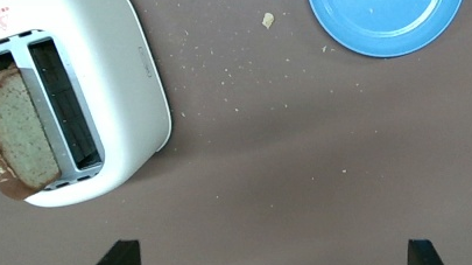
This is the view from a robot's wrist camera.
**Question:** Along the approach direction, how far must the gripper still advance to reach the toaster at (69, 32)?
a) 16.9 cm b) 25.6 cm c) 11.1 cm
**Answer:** b) 25.6 cm

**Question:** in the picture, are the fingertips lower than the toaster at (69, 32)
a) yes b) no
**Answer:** a) yes

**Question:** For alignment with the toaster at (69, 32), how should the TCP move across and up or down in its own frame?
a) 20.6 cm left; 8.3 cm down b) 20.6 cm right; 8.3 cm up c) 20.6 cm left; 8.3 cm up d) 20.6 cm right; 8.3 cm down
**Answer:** c) 20.6 cm left; 8.3 cm up

